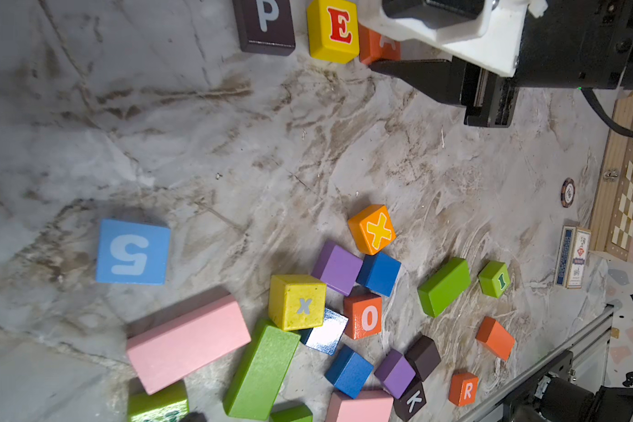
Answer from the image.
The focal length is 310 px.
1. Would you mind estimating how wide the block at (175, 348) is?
It measures about 32 mm.
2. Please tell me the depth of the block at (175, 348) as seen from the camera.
Maybe 177 mm.
